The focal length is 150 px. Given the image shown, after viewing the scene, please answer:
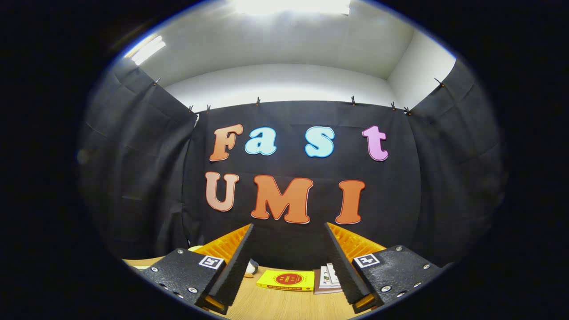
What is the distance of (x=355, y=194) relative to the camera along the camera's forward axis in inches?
32.16

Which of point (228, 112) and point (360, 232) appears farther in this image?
point (228, 112)

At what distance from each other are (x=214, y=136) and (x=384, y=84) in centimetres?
264.5

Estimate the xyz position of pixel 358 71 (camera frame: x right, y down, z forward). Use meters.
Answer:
(1.234, -1.891, 1.806)

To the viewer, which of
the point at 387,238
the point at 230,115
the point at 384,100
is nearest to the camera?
the point at 387,238

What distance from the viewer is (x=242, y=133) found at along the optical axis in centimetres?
114.5

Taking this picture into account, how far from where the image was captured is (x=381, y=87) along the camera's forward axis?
1.635 metres

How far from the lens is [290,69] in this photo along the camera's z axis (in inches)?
73.75

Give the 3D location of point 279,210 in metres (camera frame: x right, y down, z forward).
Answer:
(-0.058, 0.322, 0.876)

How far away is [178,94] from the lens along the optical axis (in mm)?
2040

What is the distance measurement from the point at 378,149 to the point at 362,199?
1.340 feet

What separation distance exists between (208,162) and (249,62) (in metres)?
2.266

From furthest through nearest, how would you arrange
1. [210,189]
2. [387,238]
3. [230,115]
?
[230,115]
[210,189]
[387,238]

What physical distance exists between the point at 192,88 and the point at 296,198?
3.008 metres

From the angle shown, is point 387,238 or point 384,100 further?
point 384,100

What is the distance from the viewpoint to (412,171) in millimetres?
762

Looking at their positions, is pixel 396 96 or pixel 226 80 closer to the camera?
pixel 396 96

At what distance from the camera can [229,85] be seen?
1856 mm

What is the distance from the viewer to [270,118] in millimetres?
1134

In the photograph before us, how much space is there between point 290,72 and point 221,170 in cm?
198.1

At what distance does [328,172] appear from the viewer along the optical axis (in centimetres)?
89.4

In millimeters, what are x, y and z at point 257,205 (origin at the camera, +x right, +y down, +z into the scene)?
(-205, 299, 916)

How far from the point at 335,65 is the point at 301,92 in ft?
3.551
